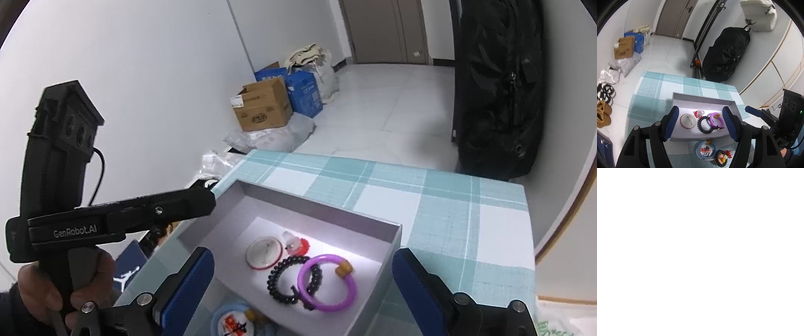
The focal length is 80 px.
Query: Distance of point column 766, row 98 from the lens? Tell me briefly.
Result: 27.8 inches.
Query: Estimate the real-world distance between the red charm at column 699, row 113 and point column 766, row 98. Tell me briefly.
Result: I'd say 37.0 inches.
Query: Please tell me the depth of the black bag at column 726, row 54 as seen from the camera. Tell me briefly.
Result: Looks like 16.4 inches.
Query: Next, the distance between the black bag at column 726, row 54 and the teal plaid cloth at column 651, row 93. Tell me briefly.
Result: About 16.6 inches, straight-line.
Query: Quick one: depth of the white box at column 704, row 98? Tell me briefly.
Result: The depth is 7.6 inches.
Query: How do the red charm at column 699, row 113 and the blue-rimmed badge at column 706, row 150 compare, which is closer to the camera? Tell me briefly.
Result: Pretty sure it's the blue-rimmed badge.
